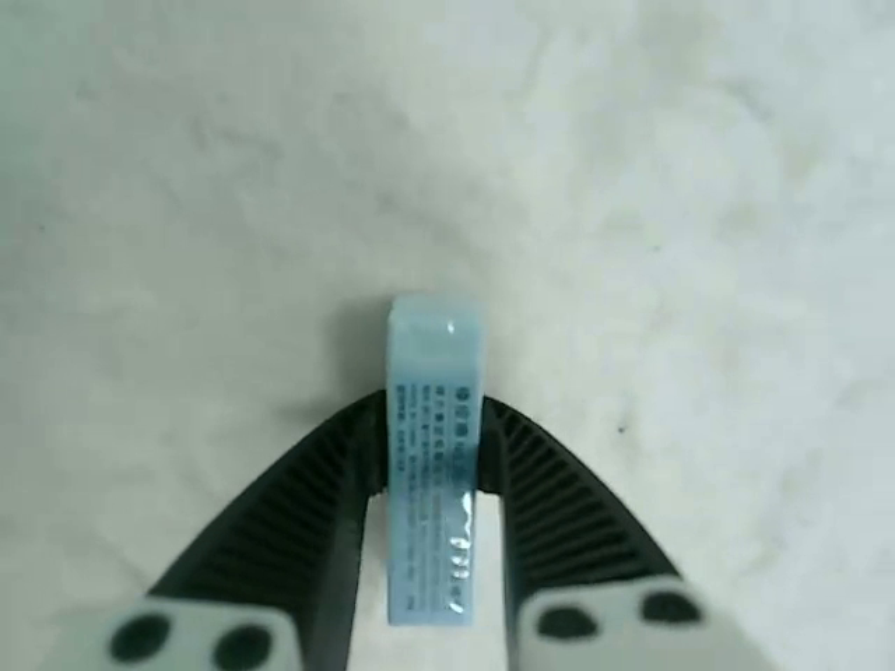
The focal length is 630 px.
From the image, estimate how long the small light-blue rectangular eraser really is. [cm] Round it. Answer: 7 cm
